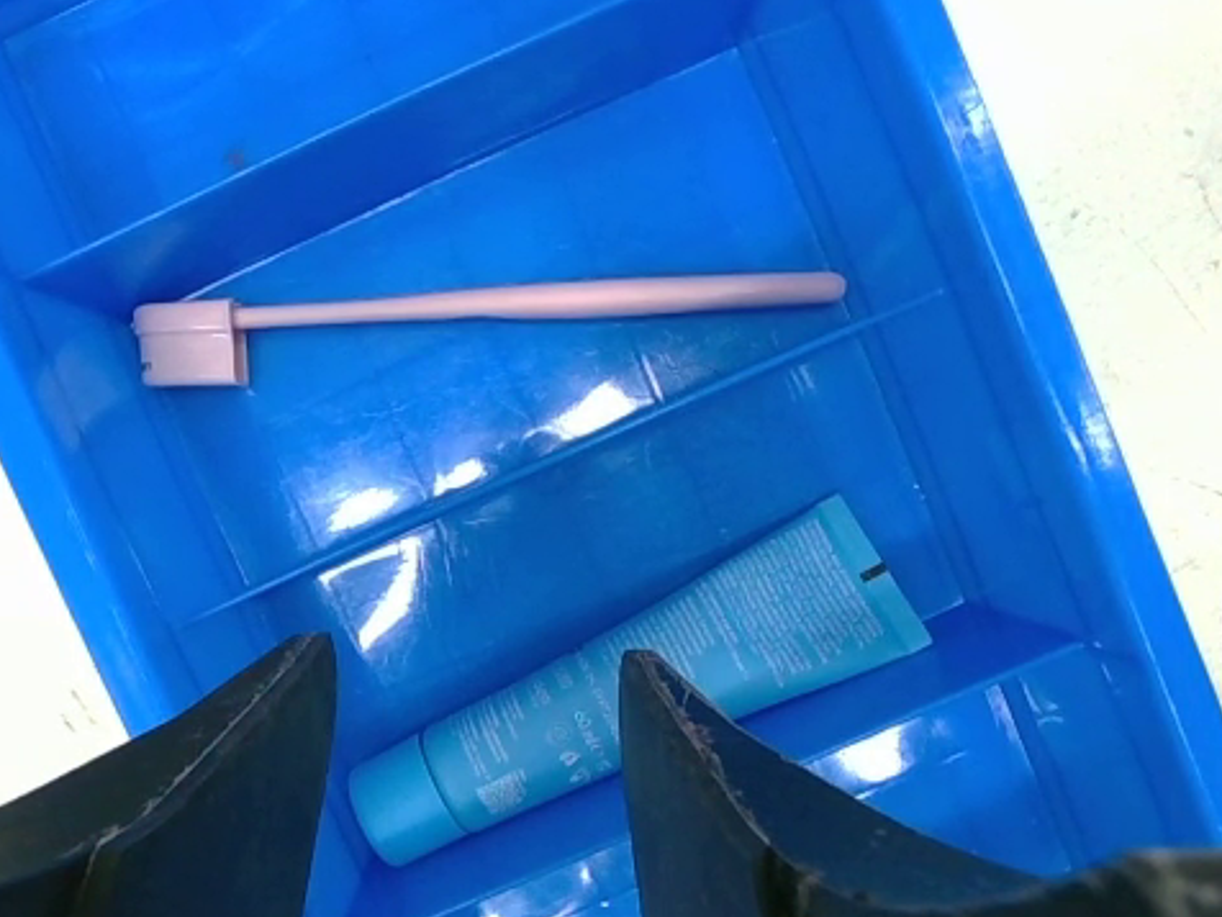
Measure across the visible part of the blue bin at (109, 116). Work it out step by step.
Actual span ≈ 19.5 cm
Edge pixels: (69, 603), (1005, 172)
Span in the image = √((1005 − 69)² + (603 − 172)²) = 1030 px
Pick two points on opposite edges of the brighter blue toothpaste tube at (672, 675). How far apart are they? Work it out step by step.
Actual span ≈ 14.7 cm
Edge pixels: (366, 828), (887, 568)
Span in the image = √((887 − 366)² + (828 − 568)²) = 582 px
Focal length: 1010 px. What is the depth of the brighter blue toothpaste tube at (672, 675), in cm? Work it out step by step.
Depth = focal length × actual span ÷ span in the image = 1010 × 14.7 ÷ 582 = 25.5 cm
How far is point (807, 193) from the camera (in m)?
0.259
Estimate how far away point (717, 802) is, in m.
0.087
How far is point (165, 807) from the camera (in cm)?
8.5
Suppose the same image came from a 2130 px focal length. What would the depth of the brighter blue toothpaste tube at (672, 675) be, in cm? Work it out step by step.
Depth = focal length × actual span ÷ span in the image = 2130 × 14.7 ÷ 582 = 53.8 cm
